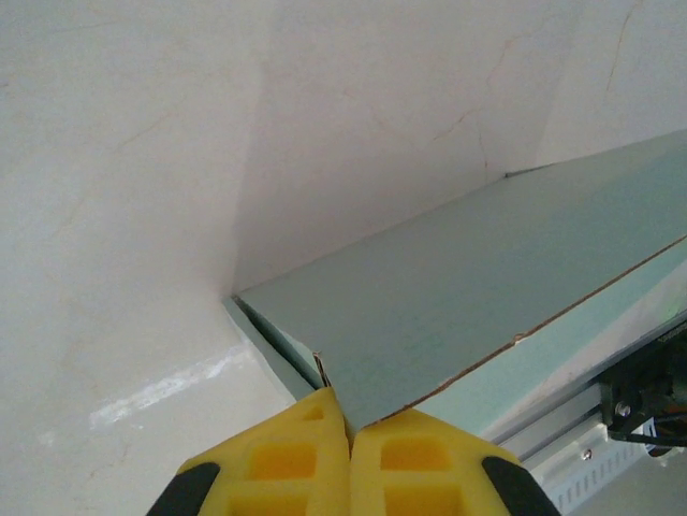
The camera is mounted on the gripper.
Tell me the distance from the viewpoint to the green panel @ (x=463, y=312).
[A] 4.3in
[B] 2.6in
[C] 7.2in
[A] 4.3in
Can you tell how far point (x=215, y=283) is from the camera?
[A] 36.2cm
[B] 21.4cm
[B] 21.4cm
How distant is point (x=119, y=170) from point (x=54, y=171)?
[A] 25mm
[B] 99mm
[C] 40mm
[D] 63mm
[A] 25mm
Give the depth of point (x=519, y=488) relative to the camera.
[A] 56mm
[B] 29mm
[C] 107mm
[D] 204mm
[A] 56mm
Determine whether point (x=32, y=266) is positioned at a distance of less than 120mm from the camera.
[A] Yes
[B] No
[B] No
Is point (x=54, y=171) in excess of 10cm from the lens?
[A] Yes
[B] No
[A] Yes
